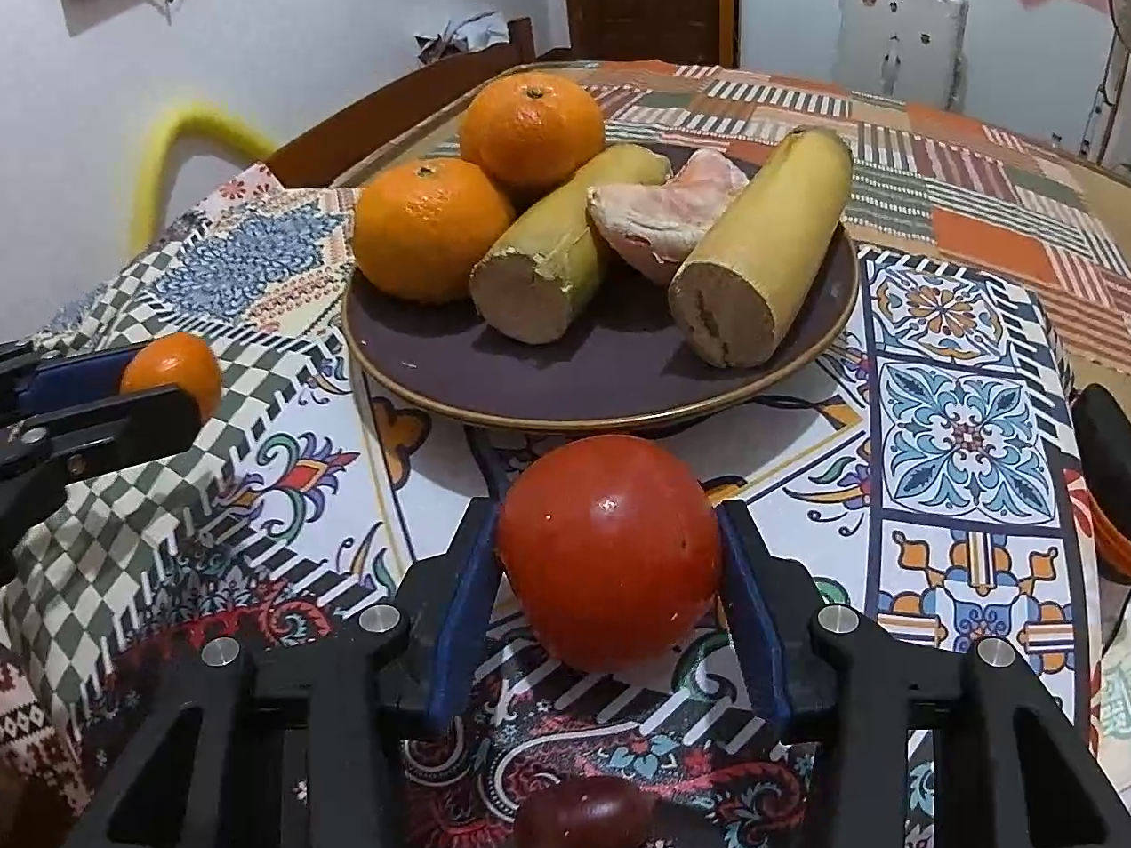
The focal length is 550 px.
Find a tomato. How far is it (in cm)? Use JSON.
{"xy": [606, 536], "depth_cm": 9.7}
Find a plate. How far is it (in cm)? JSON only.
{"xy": [621, 372], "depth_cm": 16.9}
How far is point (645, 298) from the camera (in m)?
0.198
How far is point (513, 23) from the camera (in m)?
1.139
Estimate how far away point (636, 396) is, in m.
0.153
